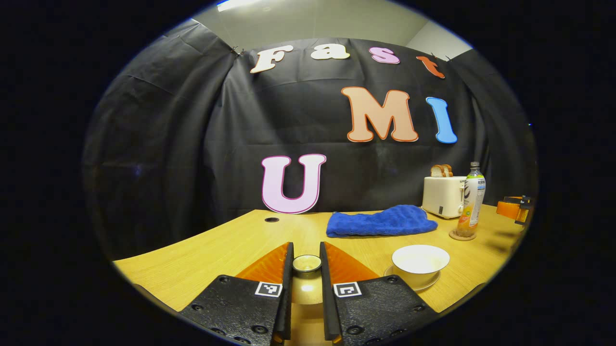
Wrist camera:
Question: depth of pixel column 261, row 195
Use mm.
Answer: Seen from the camera, pixel column 261, row 195 lies at a depth of 732 mm.

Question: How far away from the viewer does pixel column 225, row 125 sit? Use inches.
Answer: From the lens, pixel column 225, row 125 is about 26.4 in away.

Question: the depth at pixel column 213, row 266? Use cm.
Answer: The camera is separated from pixel column 213, row 266 by 19.6 cm.

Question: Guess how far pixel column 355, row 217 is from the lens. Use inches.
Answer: From the viewpoint of this photo, pixel column 355, row 217 is 17.9 in away.

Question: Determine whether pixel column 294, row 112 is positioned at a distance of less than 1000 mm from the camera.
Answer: yes

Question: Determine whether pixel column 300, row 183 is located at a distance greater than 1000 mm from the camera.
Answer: no

